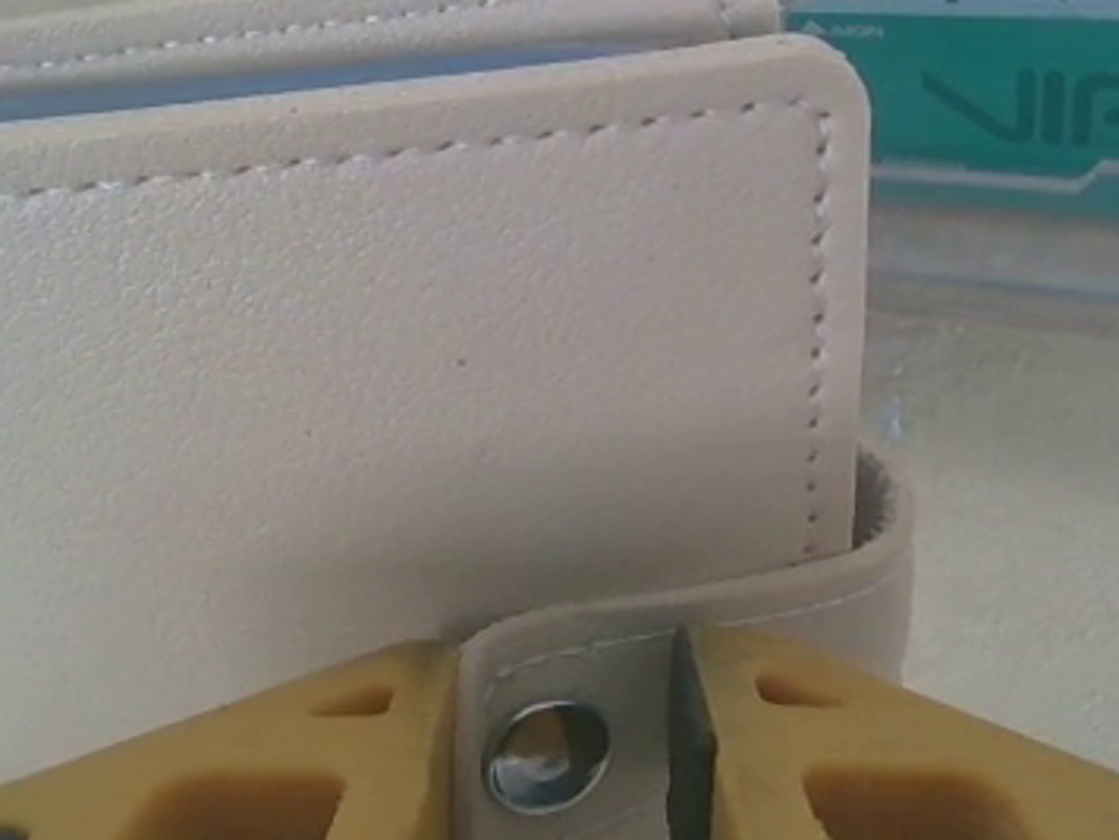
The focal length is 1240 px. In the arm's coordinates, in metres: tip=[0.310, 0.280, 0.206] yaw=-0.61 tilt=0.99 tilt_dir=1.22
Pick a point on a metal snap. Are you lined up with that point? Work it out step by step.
Metal snap: at (548, 756)
Where the gripper would land if it went straight down: (580, 691)
Error right in the image ≈ -0.002 m
Error up in the image ≈ -0.005 m
Image right, in the arm's axes = (cos(yaw), sin(yaw)) = (cos(-0.61), sin(-0.61)) = (0.820, -0.573)
Image up, in the arm's axes = (-sin(yaw), cos(yaw)) = (0.573, 0.820)
Move = error right × image right + error up × image up = -0.002 × (0.820, -0.573) + (-0.005) × (0.573, 0.820) = (-0.005, -0.003) m
Goal = tip + move = (0.310, 0.280) + (-0.005, -0.003) = (0.305, 0.277) m
Distance to move = √((-0.005)² + (-0.003)²) = 0.006 m
Lined up (within 0.02 m)? 0.006 < 0.02, so yes
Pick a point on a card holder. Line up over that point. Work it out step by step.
Card holder: at (205, 347)
Where the gripper would land if it went straight down: (580, 691)
Error right in the image ≈ -0.012 m
Error up in the image ≈ 0.017 m
Image right, in the arm's axes = (cos(yaw), sin(yaw)) = (cos(-0.61), sin(-0.61)) = (0.820, -0.573)
Image up, in the arm's axes = (-sin(yaw), cos(yaw)) = (0.573, 0.820)
Move = error right × image right + error up × image up = -0.012 × (0.820, -0.573) + 0.017 × (0.573, 0.820) = (0.000, 0.021) m
Goal = tip + move = (0.310, 0.280) + (0.000, 0.021) = (0.310, 0.301) m
Distance to move = √(0.000² + 0.021²) = 0.021 m
Already lined up (within 0.02 m)? 0.021 ≥ 0.02, so no
